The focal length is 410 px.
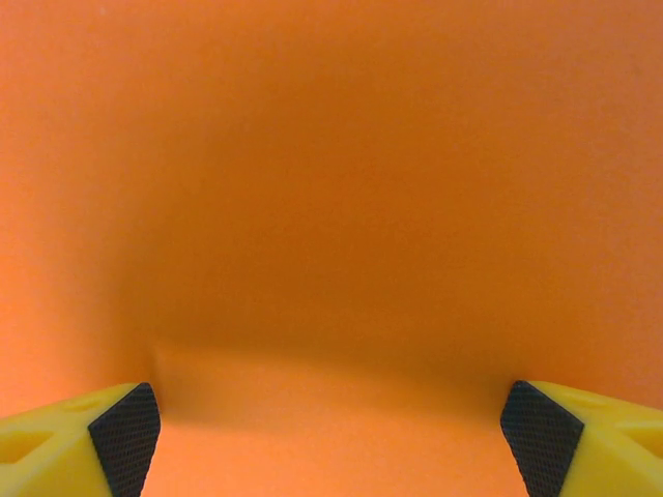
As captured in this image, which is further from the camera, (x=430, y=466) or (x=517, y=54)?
(x=430, y=466)

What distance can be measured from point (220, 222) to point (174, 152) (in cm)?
1.6

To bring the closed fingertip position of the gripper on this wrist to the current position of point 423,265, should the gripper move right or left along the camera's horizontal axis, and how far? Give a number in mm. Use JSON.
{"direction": "right", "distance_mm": 18}

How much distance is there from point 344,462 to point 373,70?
88 millimetres

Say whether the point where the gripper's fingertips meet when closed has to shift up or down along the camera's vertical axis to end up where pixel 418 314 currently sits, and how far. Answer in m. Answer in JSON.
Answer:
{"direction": "up", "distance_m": 0.021}

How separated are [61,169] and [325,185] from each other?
0.178 feet

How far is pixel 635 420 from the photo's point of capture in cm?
7.0

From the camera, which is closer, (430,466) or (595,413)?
(595,413)

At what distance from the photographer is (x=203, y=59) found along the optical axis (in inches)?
2.97

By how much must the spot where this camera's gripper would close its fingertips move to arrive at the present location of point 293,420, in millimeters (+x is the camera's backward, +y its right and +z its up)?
(-3, -9, -5)

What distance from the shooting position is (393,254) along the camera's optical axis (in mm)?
83

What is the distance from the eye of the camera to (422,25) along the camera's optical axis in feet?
0.236

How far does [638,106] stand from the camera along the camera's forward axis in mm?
73

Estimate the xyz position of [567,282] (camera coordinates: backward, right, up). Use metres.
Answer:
(-0.083, 0.049, -0.007)

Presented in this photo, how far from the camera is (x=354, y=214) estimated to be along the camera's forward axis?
8.2cm

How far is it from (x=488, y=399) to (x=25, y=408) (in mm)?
111

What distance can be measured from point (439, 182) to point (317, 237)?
0.087 ft

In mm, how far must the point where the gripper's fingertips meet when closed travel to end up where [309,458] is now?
17

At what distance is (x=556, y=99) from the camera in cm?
7.4

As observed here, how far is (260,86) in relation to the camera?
7.6cm

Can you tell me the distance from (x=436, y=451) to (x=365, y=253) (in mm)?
52

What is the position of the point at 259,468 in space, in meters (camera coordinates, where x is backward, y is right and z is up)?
(-0.100, -0.017, -0.054)

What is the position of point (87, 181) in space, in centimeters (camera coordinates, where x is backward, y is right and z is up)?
(-8.3, -4.9, 1.4)

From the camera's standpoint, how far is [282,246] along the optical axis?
84 millimetres

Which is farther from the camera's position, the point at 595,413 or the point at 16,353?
the point at 16,353
